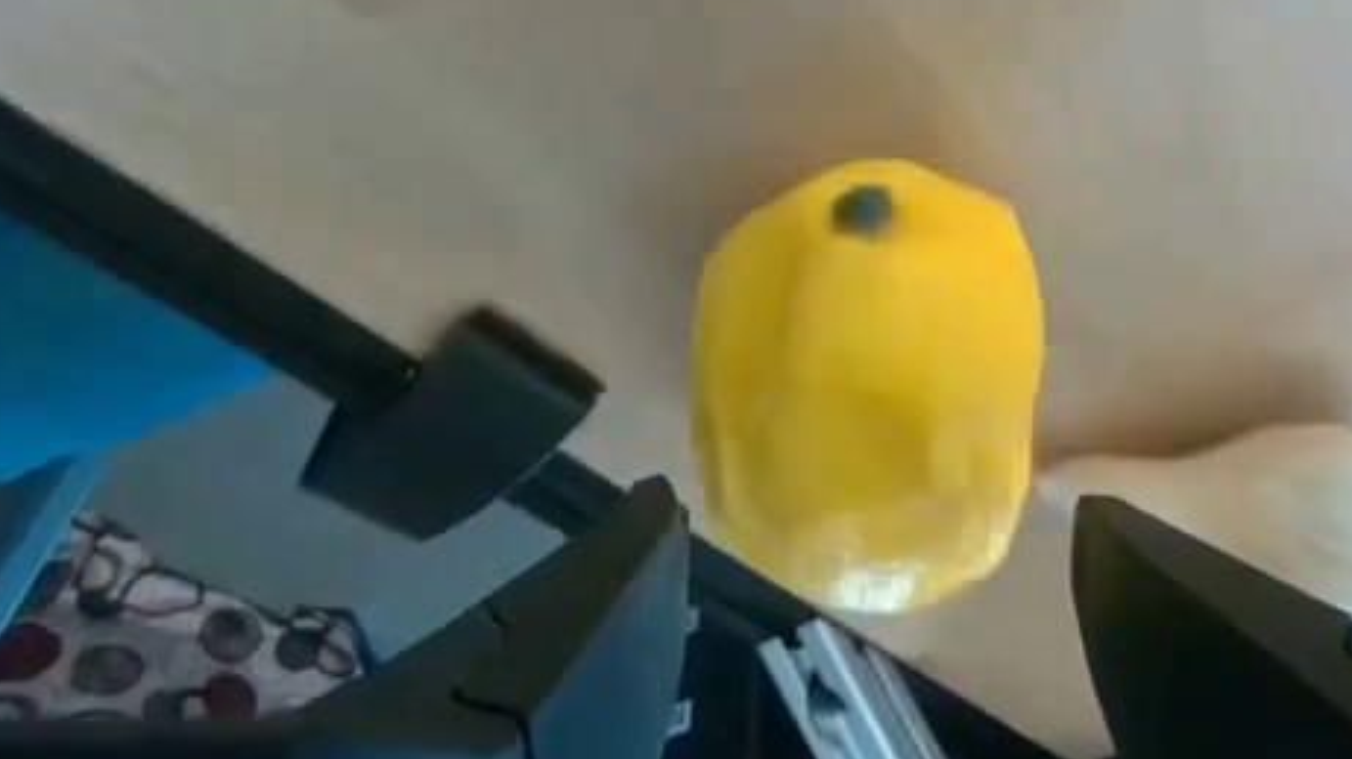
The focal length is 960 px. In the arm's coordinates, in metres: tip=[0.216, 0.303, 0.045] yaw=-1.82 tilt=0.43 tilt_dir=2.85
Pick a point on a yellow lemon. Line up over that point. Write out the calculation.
Yellow lemon: at (866, 379)
Where the gripper would land: (896, 520)
Offset right in the image ≈ -0.004 m
Offset up in the image ≈ 0.017 m
Image right, in the arm's axes = (cos(yaw), sin(yaw)) = (cos(-1.82), sin(-1.82)) = (-0.247, -0.969)
Image up, in the arm's axes = (-sin(yaw), cos(yaw)) = (0.969, -0.247)
Move = offset right * image right + offset up * image up = -0.004 * (-0.247, -0.969) + 0.017 * (0.969, -0.247) = (0.017, 0.000) m
Target = tip + move = (0.216, 0.303) + (0.017, 0.000) = (0.233, 0.303) m
Distance to move = sqrt(0.017^2 + 0.000^2) = 0.017 m
Lined up before the move (within 0.02 m)? 0.017 < 0.02, so yes
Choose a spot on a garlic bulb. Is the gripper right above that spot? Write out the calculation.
Garlic bulb: at (1294, 511)
Where the gripper would land: (896, 520)
Offset right in the image ≈ 0.064 m
Offset up in the image ≈ -0.029 m
Image right, in the arm's axes = (cos(yaw), sin(yaw)) = (cos(-1.82), sin(-1.82)) = (-0.247, -0.969)
Image up, in the arm's axes = (-sin(yaw), cos(yaw)) = (0.969, -0.247)
Move = offset right * image right + offset up * image up = 0.064 * (-0.247, -0.969) + (-0.029) * (0.969, -0.247) = (-0.044, -0.055) m
Target = tip + move = (0.216, 0.303) + (-0.044, -0.055) = (0.172, 0.248) m
Distance to move = sqrt((-0.044)^2 + (-0.055)^2) = 0.070 m
Lined up (within 0.02 m)? 0.070 >= 0.02, so no
